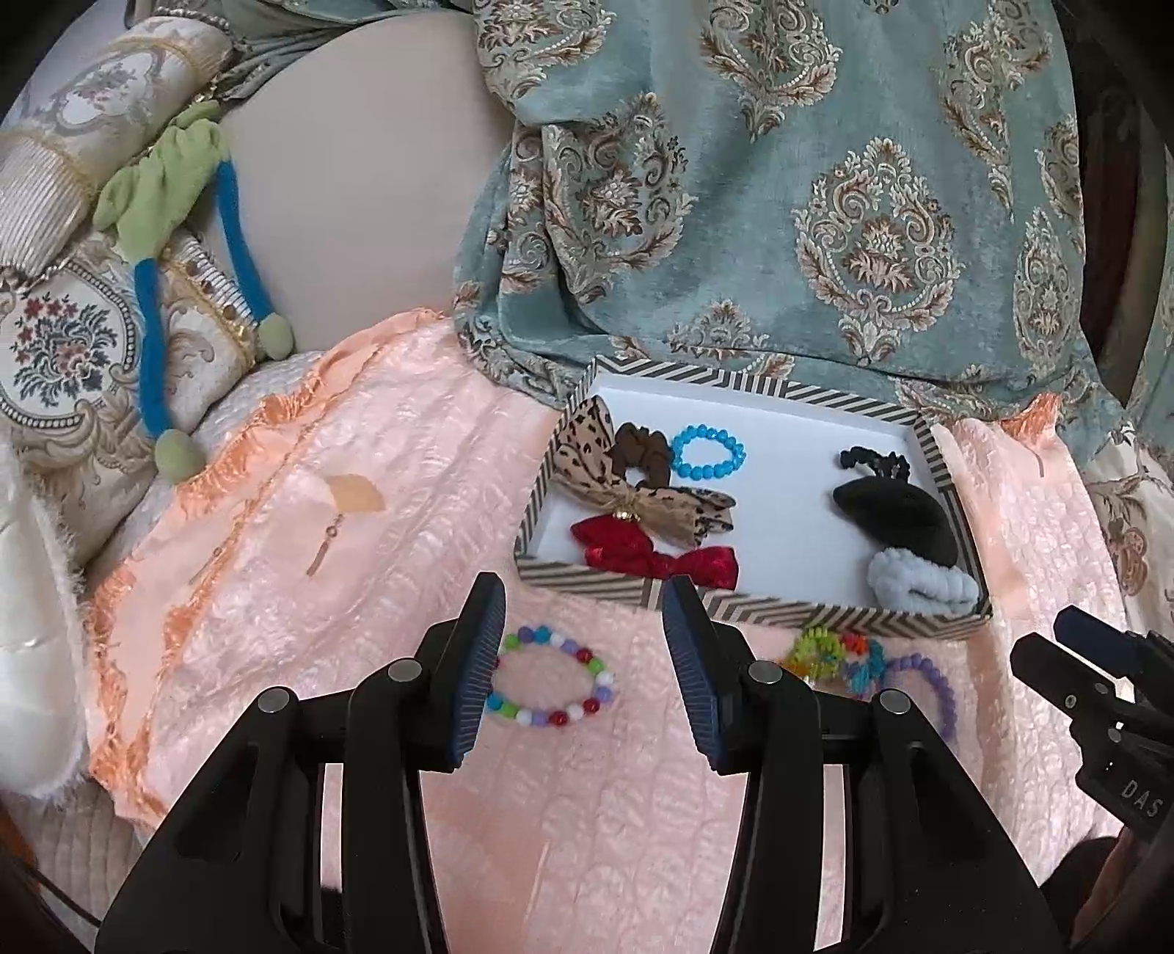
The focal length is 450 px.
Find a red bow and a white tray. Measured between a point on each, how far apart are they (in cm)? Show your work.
Red bow: pixel (617, 544), depth ≈ 27.6 cm
White tray: pixel (805, 558), depth ≈ 28.6 cm
Offset in the image plane ≈ 13.5 cm
Depth offset = 28.6 − 27.6 = 1.0 cm
Distance = √(offset in the image plane² + depth offset²) = √(13.5² + 1.0²) = 13.5 cm
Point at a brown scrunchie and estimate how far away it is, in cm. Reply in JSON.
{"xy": [637, 448], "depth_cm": 34.2}
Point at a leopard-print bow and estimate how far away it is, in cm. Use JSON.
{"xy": [679, 514], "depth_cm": 29.8}
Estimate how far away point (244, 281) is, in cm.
52.4
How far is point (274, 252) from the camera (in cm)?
52.0
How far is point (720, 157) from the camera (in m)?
0.34
